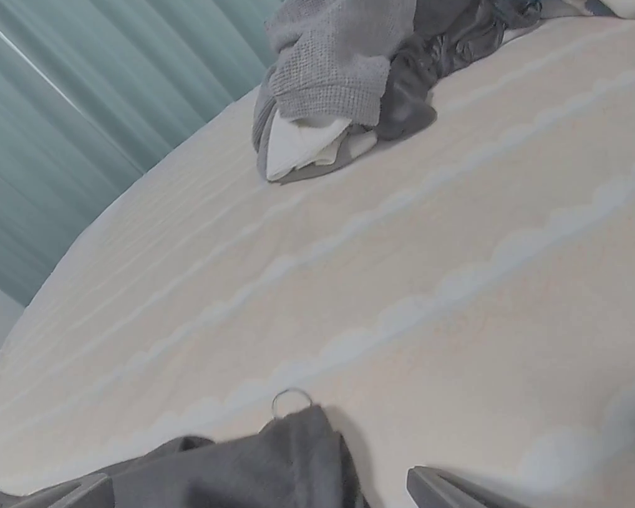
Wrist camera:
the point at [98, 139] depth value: 135.1 cm
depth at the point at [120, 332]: 27.3 cm
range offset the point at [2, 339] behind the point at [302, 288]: 140.1 cm
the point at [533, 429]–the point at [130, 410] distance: 22.6 cm
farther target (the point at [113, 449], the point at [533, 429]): The point at [113, 449]
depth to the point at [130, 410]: 18.0 cm
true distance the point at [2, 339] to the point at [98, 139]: 168.0 cm
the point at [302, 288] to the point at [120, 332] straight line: 21.2 cm
